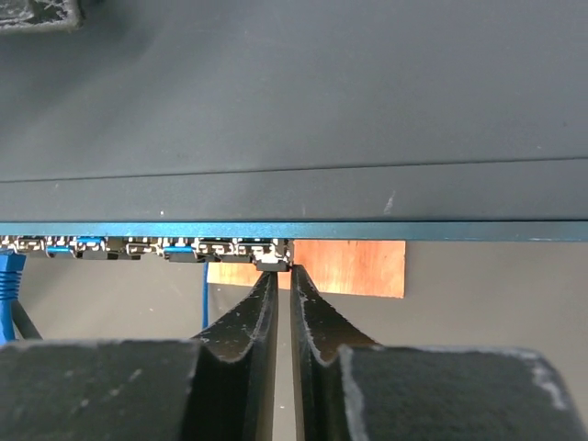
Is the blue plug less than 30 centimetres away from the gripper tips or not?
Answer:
Yes
